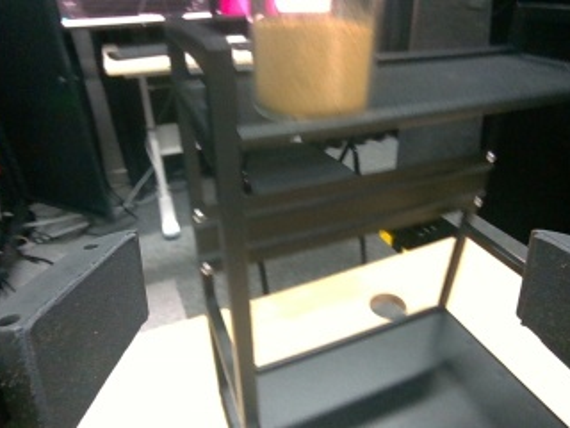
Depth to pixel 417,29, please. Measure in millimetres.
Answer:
1398
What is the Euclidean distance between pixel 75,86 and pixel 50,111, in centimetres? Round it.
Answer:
19
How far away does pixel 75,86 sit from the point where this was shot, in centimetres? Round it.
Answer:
149
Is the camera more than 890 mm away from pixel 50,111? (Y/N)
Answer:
Y
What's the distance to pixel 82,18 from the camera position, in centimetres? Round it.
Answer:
175
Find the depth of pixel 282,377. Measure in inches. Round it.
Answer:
15
